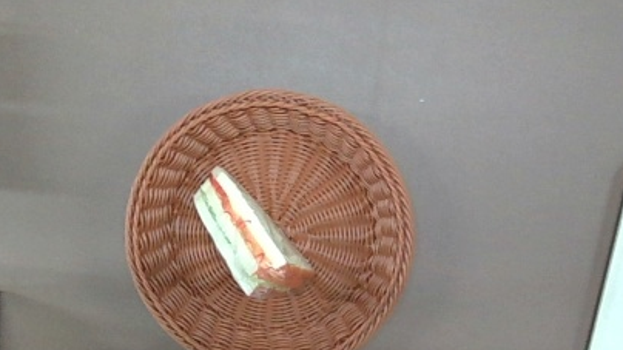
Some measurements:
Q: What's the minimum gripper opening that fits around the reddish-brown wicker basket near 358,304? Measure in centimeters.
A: 29.0 cm
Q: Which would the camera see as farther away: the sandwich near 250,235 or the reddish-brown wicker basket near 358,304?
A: the reddish-brown wicker basket
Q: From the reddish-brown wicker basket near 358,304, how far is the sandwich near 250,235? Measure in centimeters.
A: 15.5 cm
